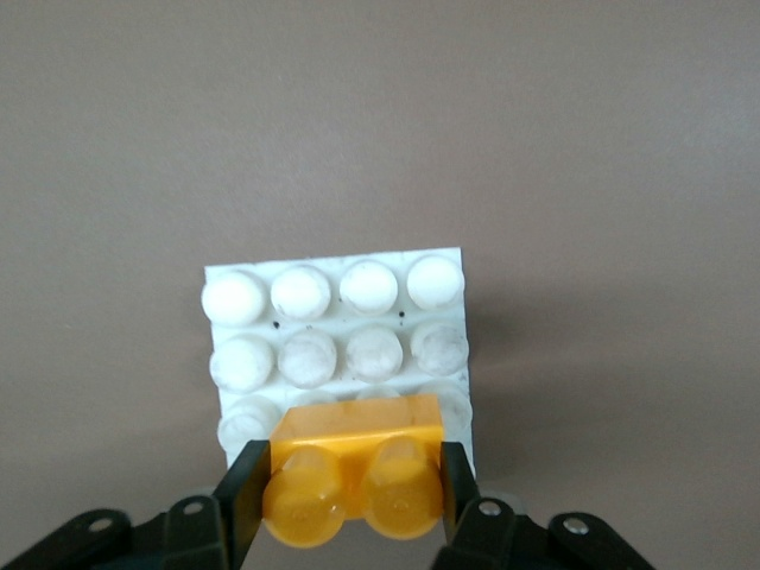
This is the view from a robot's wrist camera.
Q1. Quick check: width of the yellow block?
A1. 5.2 cm.

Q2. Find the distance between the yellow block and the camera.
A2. 15.3 cm.

